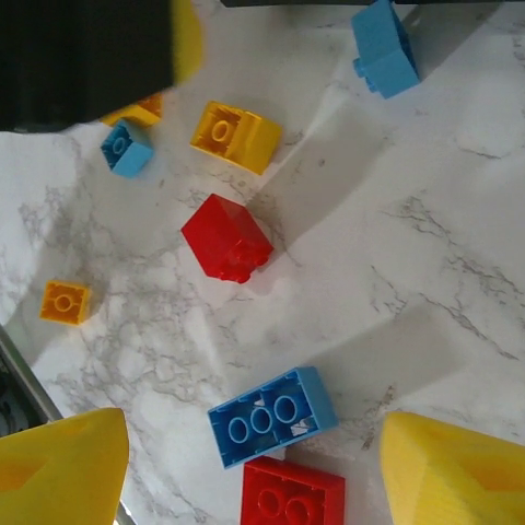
> Is it false or true that the blue brick at x=126, y=148 lies on the side of the blue lego at x=289, y=409 opposite the left?
False.
> Of the red lego at x=225, y=240 or the blue brick at x=126, y=148, which would a right-moving sweep hit last?
The red lego.
> Moving straight from the camera at a steady speed, which of the blue lego at x=289, y=409 or the blue brick at x=126, y=148 would be reached later?
The blue brick.
> Treated as a south-up map, would the red lego at x=225, y=240 lie to the south of the blue brick at x=126, y=148?
No.
